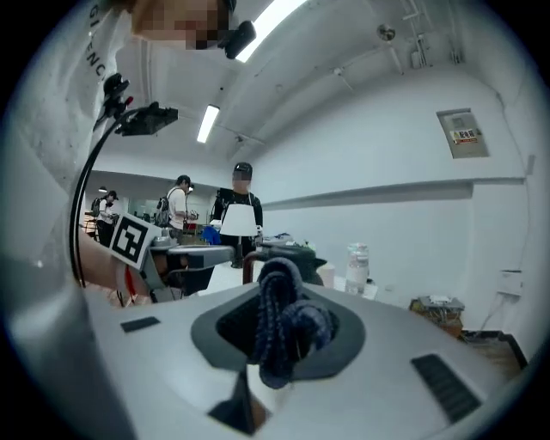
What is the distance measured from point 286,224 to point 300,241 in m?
0.43

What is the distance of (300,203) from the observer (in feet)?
7.21

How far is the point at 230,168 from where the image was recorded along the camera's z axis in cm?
390.2

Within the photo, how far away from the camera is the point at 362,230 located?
140.3cm

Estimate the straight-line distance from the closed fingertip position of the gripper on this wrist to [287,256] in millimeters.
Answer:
112

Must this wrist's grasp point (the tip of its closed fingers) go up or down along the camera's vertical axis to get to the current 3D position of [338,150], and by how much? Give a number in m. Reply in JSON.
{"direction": "up", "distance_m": 0.983}

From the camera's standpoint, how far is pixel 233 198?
0.98 meters

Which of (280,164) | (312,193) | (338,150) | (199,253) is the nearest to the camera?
(199,253)

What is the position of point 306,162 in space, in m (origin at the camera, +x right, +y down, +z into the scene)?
(0.453, -0.913, 2.006)

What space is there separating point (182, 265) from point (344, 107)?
2.40 metres

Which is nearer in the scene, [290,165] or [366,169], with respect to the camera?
[366,169]

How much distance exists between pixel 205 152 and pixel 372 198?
4191 mm

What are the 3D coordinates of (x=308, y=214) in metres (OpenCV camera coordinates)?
(0.475, -0.066, 2.063)

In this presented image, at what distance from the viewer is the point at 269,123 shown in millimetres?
2399

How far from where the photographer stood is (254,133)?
8.785ft

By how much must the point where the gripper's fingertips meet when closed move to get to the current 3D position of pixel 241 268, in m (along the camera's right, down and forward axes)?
(-0.213, 0.240, 0.608)

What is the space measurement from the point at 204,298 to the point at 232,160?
177.97 inches

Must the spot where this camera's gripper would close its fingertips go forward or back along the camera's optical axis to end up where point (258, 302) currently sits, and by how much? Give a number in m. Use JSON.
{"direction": "back", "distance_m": 0.026}

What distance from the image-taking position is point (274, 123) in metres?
2.39

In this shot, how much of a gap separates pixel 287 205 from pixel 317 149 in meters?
1.11

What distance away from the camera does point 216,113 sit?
1806mm

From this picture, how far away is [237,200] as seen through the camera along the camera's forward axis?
98.5 cm

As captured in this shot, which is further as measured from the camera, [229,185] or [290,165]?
[229,185]

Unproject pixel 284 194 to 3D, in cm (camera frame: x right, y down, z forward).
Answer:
(11.5, -44.3, 238.2)

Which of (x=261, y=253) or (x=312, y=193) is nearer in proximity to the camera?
(x=261, y=253)

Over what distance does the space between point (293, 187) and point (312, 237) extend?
91.0 cm

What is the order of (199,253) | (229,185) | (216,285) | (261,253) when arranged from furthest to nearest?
(229,185)
(216,285)
(261,253)
(199,253)
